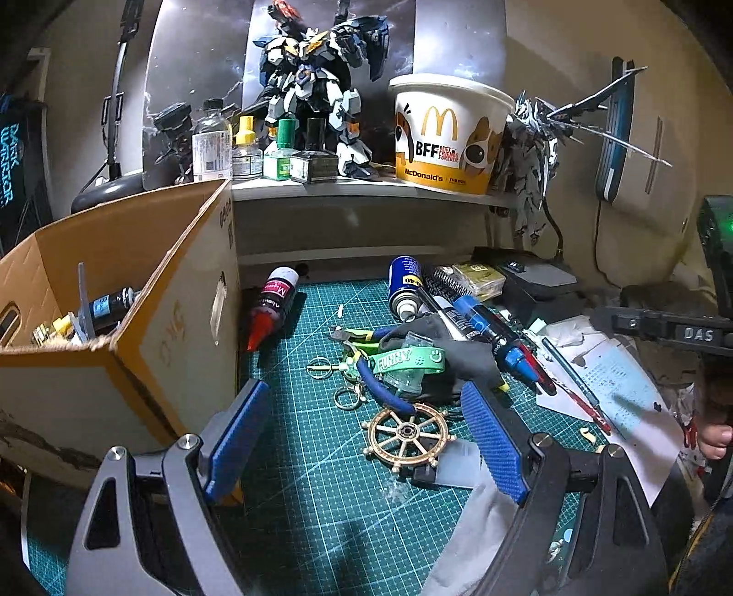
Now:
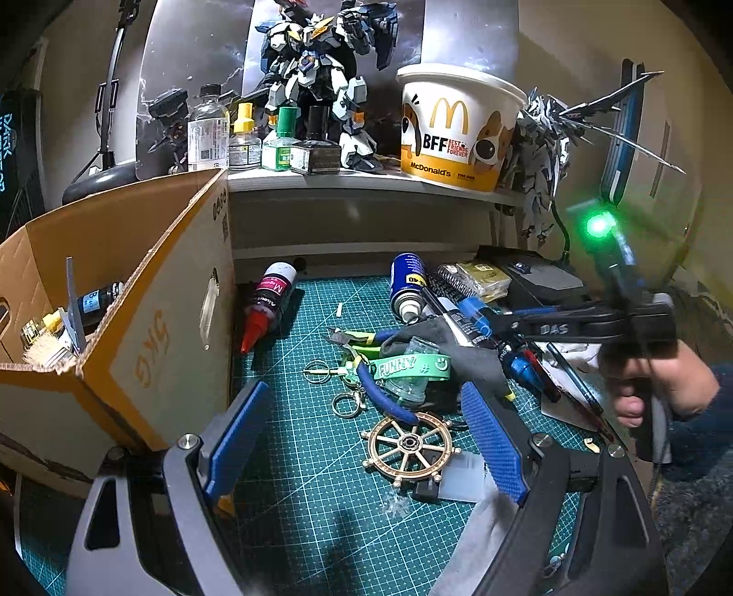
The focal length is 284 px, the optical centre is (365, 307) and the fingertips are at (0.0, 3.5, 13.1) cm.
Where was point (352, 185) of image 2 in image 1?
[349, 193]
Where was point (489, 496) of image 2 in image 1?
[484, 481]
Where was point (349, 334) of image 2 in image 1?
[349, 332]
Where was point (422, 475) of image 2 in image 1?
[419, 461]
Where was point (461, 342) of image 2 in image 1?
[456, 337]
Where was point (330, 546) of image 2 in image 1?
[333, 530]
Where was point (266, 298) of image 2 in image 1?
[270, 300]
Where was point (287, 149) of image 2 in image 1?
[287, 159]
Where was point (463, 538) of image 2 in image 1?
[461, 522]
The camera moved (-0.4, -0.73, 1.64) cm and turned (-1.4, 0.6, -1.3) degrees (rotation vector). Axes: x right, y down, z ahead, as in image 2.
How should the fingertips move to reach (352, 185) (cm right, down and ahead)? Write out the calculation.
In image 1: (349, 193)
Lens distortion: small
Without the rotation = (349, 193) rotated by (1.4, -0.6, 1.3) degrees = (349, 184)
Disparity in x = 349 - 352 = -3 px, too small to triangulate
Depth by eye ≈ 29.5 cm
Right of the camera ≈ -1.5 cm
Down from the camera ≈ -13.5 cm
From the fingertips = (right, down, depth) - fingertips = (-1.5, -13.5, 29.5) - (0.0, 3.5, 13.1) = (-1.5, -17.0, 16.4) cm
Between the fingers? no
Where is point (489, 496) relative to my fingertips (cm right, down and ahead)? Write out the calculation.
In image 1: (484, 481)
Lens distortion: too large to triangulate
Depth by eye ≈ 15.3 cm
Right of the camera ≈ 8.7 cm
Down from the camera ≈ 13.2 cm
From the fingertips = (right, down, depth) - fingertips = (8.7, 13.2, 15.3) - (0.0, 3.5, 13.1) = (8.7, 9.7, 2.2) cm
Between the fingers? no
